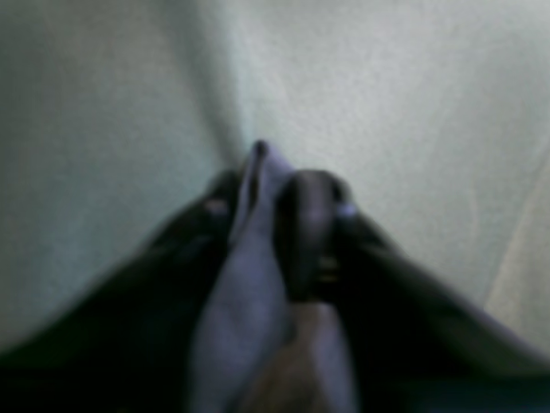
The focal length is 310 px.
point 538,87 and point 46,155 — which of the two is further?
point 538,87

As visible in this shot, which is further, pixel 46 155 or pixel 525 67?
pixel 525 67

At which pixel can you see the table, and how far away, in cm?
(413, 85), 13.6 cm

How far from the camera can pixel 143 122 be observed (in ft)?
0.390

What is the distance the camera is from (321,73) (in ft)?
0.430

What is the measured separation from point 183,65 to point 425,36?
10.7 cm

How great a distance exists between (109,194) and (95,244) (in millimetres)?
19

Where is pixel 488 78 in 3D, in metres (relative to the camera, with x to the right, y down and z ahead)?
(0.096, -0.058, 0.142)

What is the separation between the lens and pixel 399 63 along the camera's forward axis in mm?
137

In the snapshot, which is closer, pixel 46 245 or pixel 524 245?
pixel 46 245

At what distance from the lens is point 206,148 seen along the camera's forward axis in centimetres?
12.1

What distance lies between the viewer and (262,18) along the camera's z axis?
0.131 metres

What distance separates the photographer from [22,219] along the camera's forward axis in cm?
10.9

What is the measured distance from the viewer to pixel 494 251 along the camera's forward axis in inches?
5.17

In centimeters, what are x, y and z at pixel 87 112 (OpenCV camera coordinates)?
(-7.1, -3.6, 11.6)

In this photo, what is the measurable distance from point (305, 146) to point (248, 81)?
1.37 inches

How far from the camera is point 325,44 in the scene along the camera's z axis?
5.25 inches
